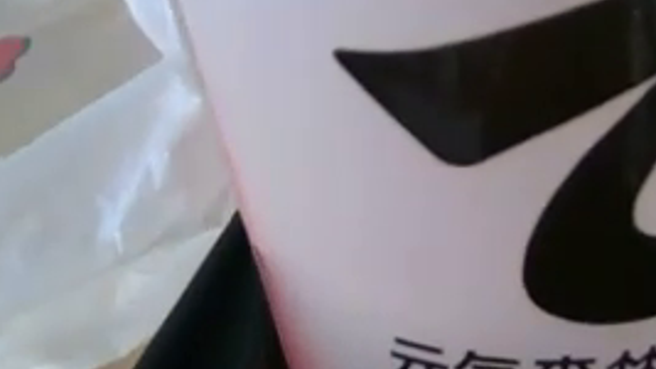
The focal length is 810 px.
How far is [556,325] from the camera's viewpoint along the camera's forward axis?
6.7 cm

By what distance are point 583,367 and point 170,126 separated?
261mm

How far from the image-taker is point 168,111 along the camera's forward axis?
31.7 centimetres

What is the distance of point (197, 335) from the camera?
3.64 inches

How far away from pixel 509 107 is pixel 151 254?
0.917 ft

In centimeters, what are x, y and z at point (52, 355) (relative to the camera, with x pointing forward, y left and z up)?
(30.8, 9.9, -6.3)

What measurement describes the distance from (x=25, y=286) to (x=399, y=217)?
258mm

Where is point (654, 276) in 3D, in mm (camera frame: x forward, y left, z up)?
(64, -28, -8)

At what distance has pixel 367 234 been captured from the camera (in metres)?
0.067

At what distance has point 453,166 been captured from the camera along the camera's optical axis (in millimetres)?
60

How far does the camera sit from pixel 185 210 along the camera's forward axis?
1.075ft

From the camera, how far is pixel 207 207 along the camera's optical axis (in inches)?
13.28

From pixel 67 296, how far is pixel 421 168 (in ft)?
0.877

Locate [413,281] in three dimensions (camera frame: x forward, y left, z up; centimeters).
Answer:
(6.8, -0.8, -0.8)

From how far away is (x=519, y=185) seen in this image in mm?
59

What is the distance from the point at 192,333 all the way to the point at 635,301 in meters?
0.049

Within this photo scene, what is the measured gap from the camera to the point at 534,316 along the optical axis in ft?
0.220
